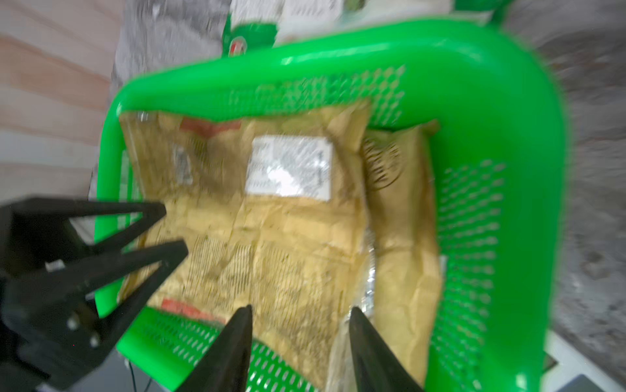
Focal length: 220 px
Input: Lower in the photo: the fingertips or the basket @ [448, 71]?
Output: the fingertips
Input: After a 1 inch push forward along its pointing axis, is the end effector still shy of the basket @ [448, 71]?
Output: yes
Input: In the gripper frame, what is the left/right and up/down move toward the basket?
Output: right 3.1 inches; up 3.5 inches
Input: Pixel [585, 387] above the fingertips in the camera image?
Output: no
